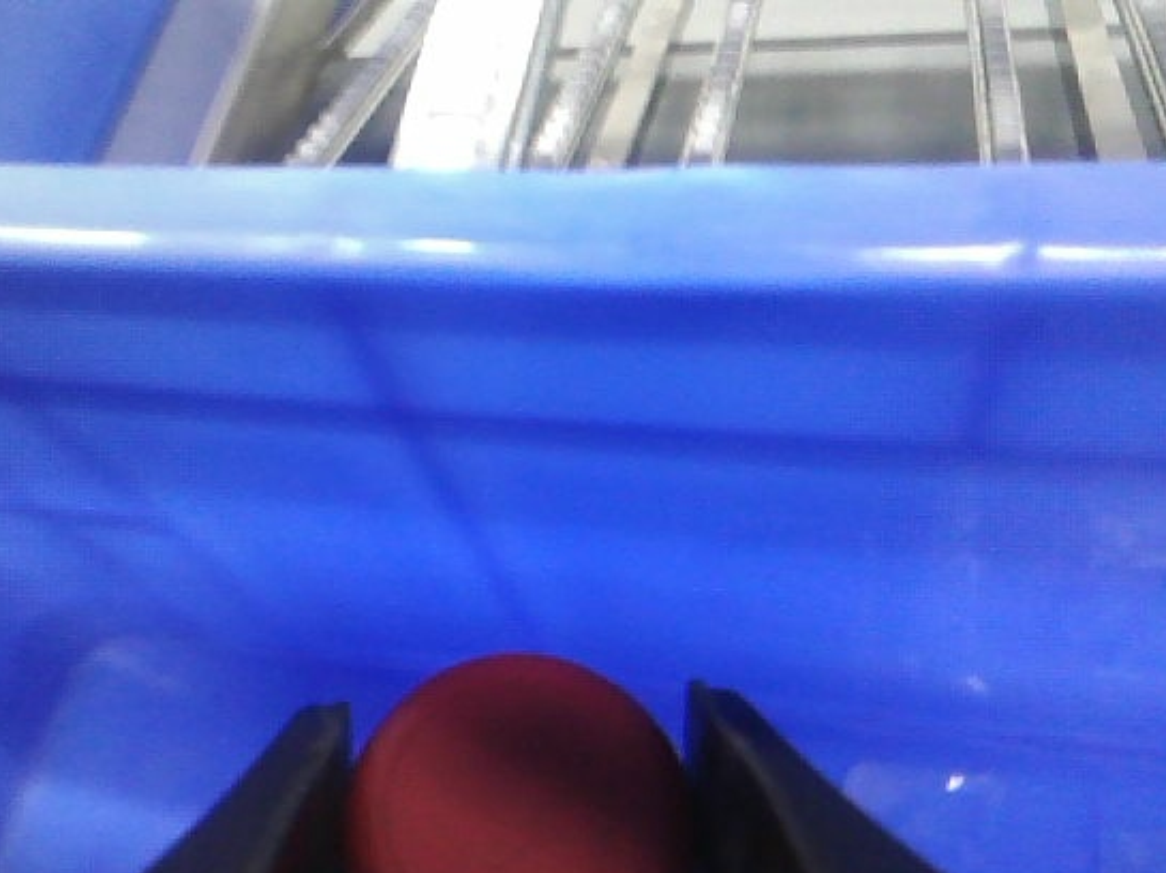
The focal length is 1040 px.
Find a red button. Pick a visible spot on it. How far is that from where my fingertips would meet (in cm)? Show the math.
Where the fingertips would meet: pixel (519, 775), depth ≈ 11.7 cm
Red button: pixel (520, 807), depth ≈ 10.4 cm
Forward = object depth − fingertip depth = 10.4 − 11.7 = -1.3 cm
Right of the fingertips ≈ 0.0 cm
Down from the fingertips ≈ 0.0 cm
Total distance = √(forward² + right² + down²) = √((-1.3)² + 0.0² + 0.0²) = 1.3 cm
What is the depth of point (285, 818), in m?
0.088
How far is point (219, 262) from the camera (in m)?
0.108
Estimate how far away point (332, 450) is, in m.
0.138
